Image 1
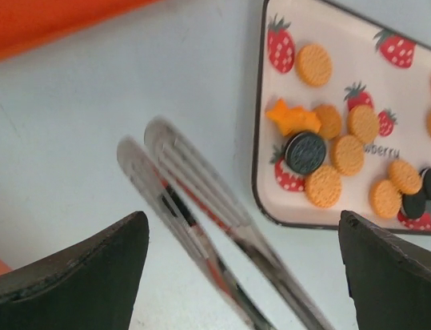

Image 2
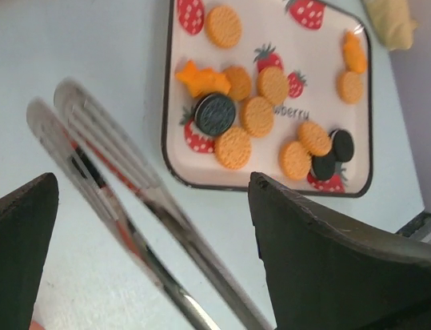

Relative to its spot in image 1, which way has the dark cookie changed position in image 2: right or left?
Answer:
left
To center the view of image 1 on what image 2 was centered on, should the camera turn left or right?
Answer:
right
